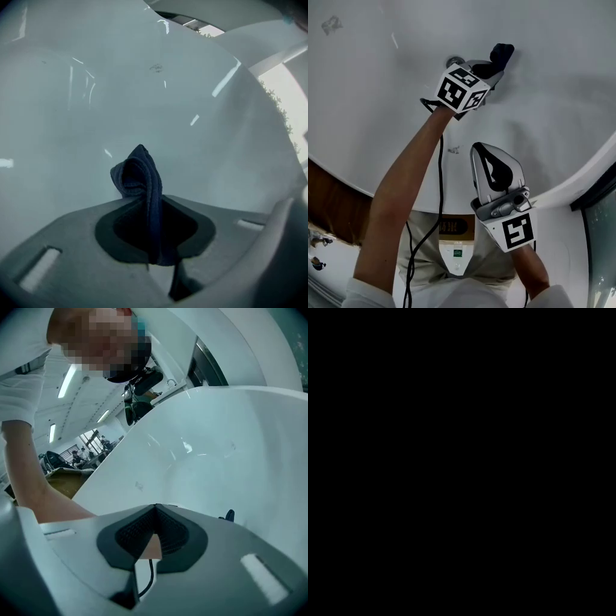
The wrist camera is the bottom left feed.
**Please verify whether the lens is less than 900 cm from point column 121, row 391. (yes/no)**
yes

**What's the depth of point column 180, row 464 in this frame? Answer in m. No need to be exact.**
0.79 m

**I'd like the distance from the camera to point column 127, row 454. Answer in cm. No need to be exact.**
58 cm

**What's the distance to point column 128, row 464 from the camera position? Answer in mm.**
546 mm

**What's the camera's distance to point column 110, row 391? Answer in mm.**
3360 mm

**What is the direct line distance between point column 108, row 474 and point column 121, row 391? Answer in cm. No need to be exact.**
505 cm

